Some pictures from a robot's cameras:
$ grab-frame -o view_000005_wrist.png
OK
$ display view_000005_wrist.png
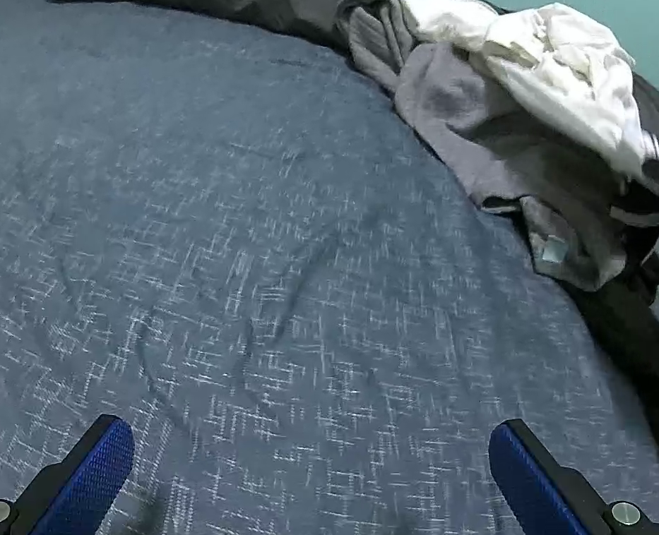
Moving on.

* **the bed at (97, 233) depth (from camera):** 23.6 centimetres
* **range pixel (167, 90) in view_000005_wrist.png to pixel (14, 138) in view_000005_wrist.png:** 17.0 centimetres
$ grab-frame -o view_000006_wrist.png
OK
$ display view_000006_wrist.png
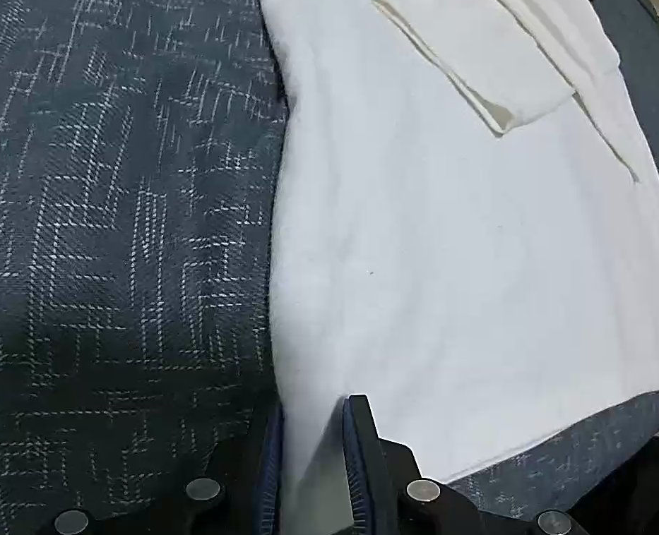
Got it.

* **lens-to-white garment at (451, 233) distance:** 18.7 centimetres
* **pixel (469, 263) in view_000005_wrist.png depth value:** 34.9 centimetres
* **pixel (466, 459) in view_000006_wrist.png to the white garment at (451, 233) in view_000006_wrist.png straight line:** 9.8 centimetres
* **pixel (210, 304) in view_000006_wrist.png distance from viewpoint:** 12.4 centimetres
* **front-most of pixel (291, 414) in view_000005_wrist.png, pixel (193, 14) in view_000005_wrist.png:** Pixel (291, 414) in view_000005_wrist.png
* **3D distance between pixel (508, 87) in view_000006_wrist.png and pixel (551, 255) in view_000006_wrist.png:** 11.5 centimetres
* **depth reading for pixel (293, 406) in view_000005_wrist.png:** 20.0 centimetres
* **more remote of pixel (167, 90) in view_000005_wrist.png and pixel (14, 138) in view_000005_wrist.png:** Pixel (167, 90) in view_000005_wrist.png
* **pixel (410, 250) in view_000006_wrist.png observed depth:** 17.1 centimetres
